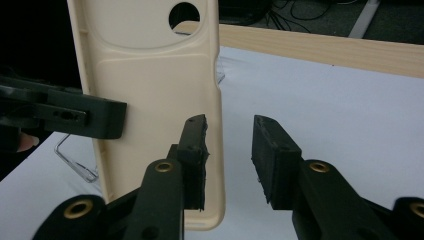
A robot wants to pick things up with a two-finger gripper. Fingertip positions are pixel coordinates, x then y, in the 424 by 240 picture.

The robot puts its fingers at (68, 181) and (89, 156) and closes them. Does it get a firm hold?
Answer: Yes

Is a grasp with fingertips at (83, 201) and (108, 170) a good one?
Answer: No

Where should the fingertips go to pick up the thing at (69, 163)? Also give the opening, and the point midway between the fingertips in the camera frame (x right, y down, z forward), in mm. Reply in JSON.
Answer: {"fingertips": [[70, 174], [83, 159]], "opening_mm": 27, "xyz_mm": [-209, 72, 335]}

